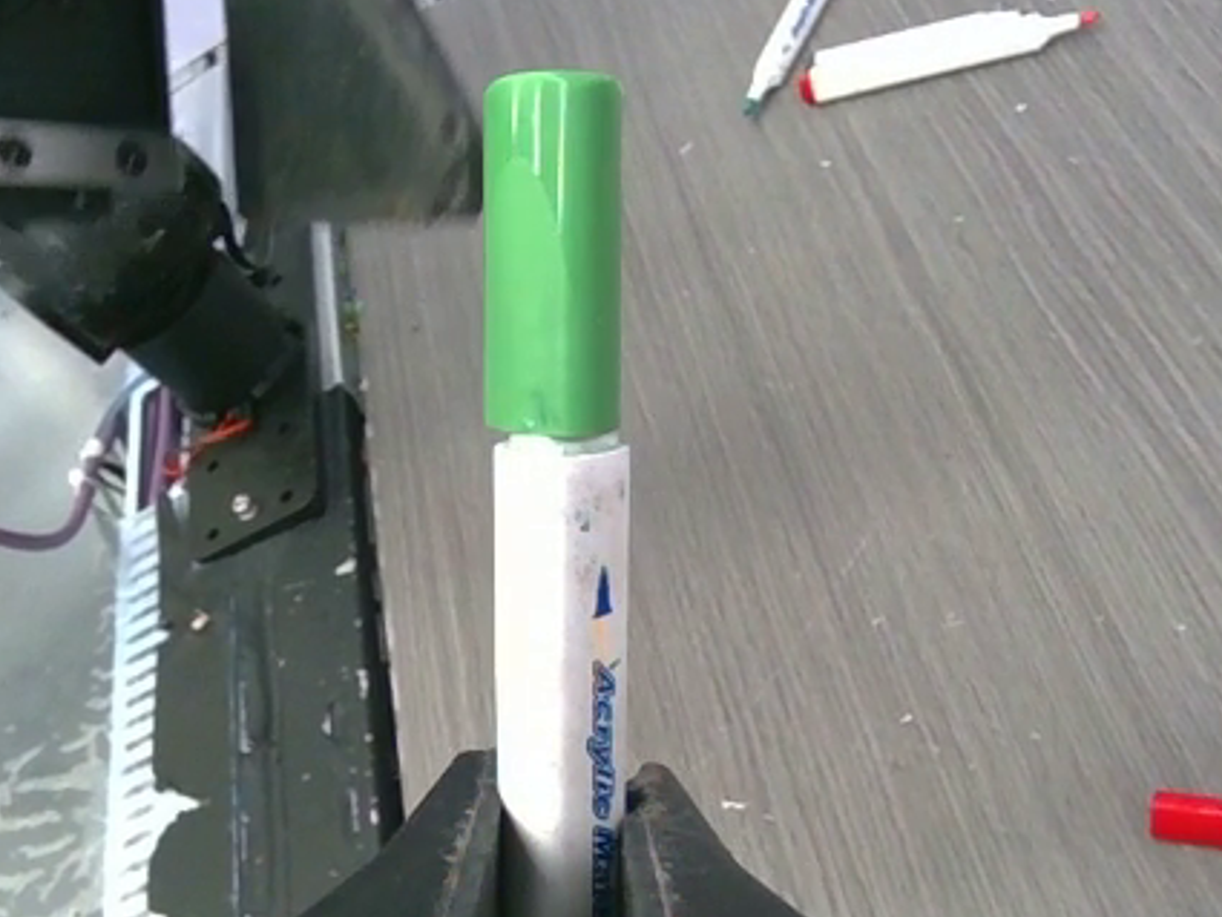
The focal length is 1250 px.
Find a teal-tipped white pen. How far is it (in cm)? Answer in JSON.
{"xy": [550, 219], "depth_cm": 10.5}
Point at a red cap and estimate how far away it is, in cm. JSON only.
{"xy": [1194, 820], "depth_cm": 30.7}
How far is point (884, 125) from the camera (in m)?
0.475
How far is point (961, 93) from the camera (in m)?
0.464
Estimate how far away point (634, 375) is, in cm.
47.8
